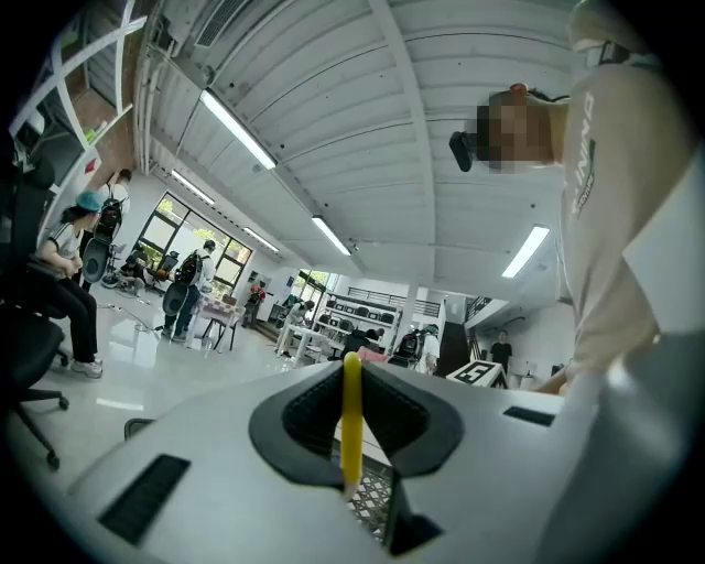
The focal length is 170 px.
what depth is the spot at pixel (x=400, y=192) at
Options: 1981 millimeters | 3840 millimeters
1981 millimeters
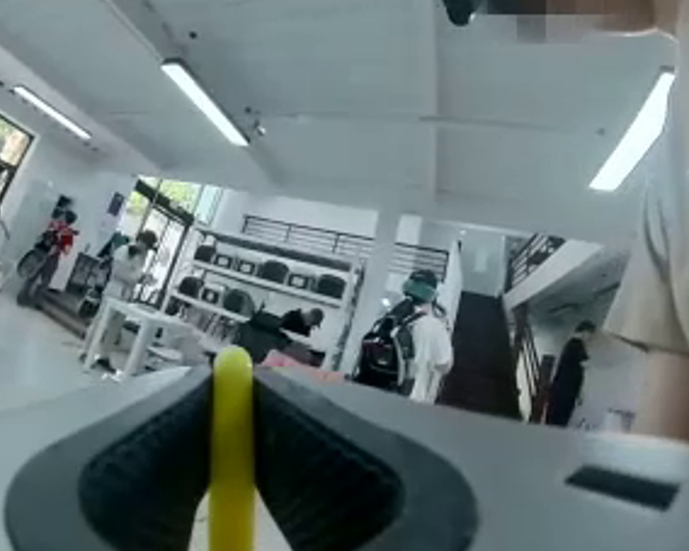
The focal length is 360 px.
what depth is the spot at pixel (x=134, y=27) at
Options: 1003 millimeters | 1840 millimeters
1840 millimeters
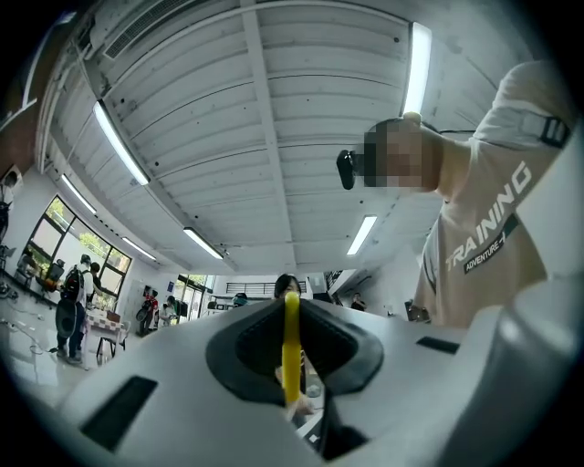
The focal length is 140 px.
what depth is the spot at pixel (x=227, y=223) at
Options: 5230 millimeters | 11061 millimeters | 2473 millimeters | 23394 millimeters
2473 millimeters
